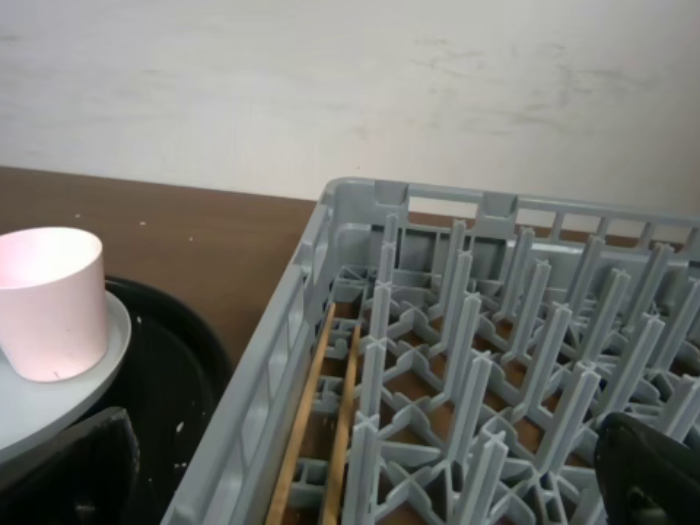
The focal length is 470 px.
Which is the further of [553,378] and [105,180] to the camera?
[105,180]

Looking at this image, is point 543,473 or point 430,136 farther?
point 430,136

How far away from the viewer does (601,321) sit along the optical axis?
13.35 inches

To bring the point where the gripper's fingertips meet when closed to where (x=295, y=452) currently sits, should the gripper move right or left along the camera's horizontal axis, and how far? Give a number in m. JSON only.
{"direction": "left", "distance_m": 0.032}

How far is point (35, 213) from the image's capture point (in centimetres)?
55.6

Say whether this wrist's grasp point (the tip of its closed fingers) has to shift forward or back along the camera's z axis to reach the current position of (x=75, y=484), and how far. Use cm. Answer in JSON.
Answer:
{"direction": "back", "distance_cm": 1.8}

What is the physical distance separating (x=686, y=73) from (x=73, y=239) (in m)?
0.61

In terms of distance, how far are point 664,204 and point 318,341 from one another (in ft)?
1.59

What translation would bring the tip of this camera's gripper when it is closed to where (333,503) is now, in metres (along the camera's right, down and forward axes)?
(-0.010, 0.088, 0.145)

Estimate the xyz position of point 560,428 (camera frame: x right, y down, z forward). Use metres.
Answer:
(0.114, 0.089, 0.252)

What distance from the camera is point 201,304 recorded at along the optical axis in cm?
42.0

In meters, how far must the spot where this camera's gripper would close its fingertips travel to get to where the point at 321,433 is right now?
0.21

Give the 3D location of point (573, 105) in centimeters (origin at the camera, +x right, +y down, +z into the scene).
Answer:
(25.6, -17.9, 53.2)

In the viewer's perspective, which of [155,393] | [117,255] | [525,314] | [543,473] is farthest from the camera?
[117,255]

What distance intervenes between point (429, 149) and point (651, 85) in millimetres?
251

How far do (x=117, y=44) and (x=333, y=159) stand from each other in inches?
11.61

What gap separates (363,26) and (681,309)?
42.0 cm

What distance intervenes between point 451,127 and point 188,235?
33.1 centimetres

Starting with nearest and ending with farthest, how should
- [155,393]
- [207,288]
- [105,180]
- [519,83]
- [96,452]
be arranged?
1. [96,452]
2. [155,393]
3. [207,288]
4. [519,83]
5. [105,180]

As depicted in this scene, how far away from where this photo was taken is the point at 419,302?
420 mm

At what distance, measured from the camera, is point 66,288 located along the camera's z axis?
0.28m

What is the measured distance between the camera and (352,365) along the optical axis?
1.087ft

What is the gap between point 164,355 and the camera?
354 mm

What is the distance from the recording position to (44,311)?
28.0 centimetres

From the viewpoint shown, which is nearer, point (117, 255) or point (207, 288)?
point (207, 288)

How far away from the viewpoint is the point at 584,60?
508 millimetres

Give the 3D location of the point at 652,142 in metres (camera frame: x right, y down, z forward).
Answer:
(0.352, -0.140, 0.539)
